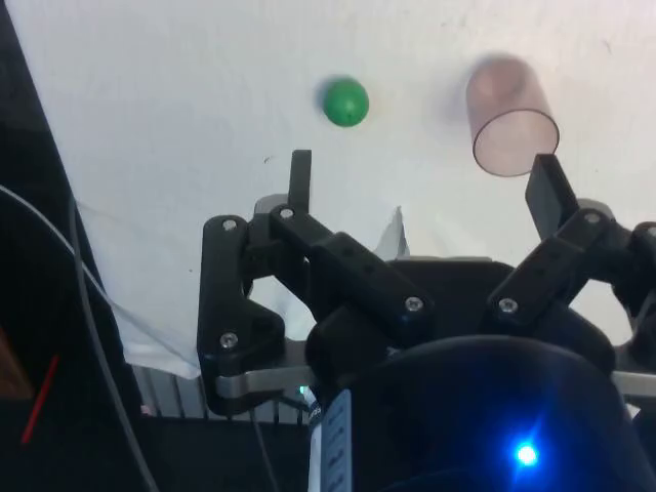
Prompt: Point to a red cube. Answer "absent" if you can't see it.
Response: absent

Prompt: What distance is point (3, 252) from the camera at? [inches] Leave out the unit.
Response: 49.4

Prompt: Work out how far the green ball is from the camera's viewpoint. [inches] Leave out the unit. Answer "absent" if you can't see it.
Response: 22.4

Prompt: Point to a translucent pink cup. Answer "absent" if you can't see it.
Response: (510, 119)

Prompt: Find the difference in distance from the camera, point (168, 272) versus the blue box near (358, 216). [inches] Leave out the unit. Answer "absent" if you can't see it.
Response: absent

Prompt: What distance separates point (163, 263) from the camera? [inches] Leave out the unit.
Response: 31.0

